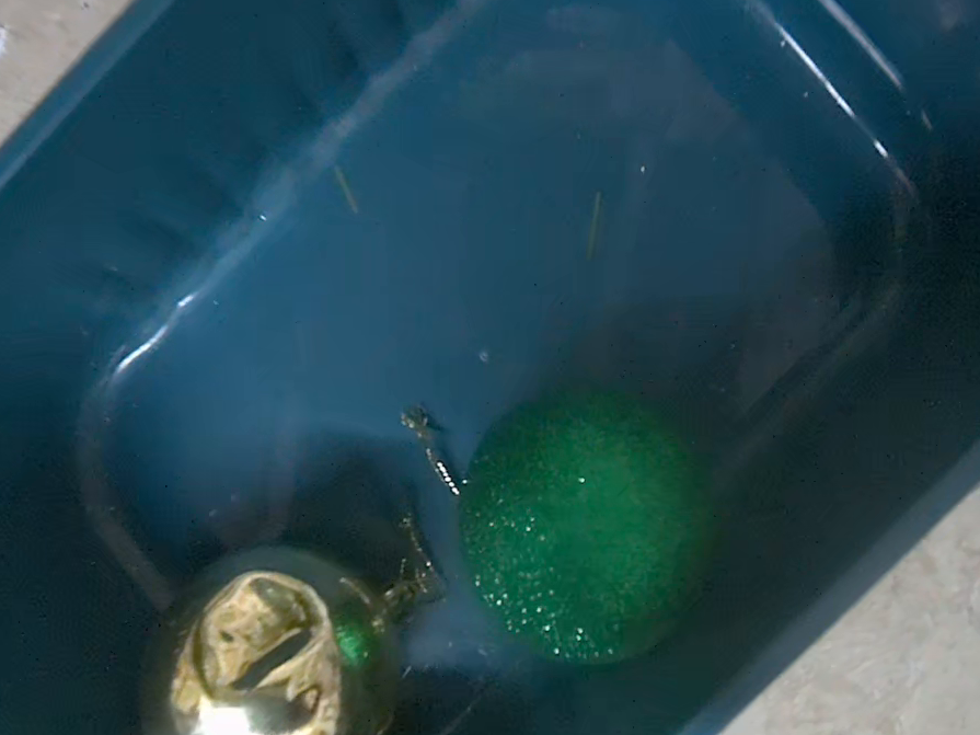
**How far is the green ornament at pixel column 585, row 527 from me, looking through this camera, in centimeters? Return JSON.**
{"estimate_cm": 14.7}

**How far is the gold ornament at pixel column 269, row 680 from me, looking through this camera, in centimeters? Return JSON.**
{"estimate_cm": 15.3}

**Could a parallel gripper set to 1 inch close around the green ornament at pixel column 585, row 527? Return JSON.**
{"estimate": false}

